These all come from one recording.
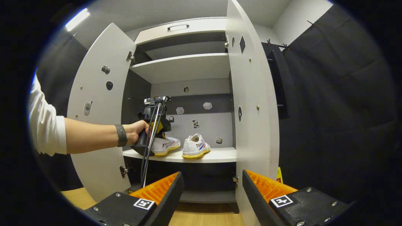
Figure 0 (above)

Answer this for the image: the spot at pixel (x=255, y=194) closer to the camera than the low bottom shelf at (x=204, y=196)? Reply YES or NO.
YES

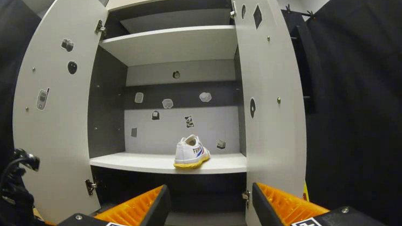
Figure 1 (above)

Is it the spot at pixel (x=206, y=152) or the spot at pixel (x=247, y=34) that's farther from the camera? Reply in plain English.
Between the spot at pixel (x=206, y=152) and the spot at pixel (x=247, y=34), the more distant from the lens is the spot at pixel (x=206, y=152).

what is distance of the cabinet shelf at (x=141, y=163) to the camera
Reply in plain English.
The cabinet shelf at (x=141, y=163) is at a depth of 50.4 cm.

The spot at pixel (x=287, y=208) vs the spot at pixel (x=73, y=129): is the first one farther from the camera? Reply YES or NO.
NO

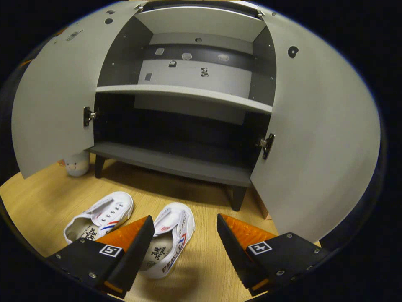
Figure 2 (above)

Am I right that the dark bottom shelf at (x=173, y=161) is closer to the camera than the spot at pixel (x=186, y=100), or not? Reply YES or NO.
YES

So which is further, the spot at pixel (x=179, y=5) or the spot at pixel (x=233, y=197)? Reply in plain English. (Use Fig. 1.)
Of the spot at pixel (x=179, y=5) and the spot at pixel (x=233, y=197), the one sitting further away is the spot at pixel (x=233, y=197).

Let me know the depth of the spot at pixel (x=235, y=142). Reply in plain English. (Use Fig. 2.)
The scene depth at the spot at pixel (x=235, y=142) is 60.2 cm.

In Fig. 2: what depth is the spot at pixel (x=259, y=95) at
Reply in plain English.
The spot at pixel (x=259, y=95) sits 41.0 cm from the camera.

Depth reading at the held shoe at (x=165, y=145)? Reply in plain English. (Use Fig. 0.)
The held shoe at (x=165, y=145) sits 44.8 cm from the camera.

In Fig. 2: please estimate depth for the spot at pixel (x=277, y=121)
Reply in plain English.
The distance between the lens and the spot at pixel (x=277, y=121) is 24.6 cm.

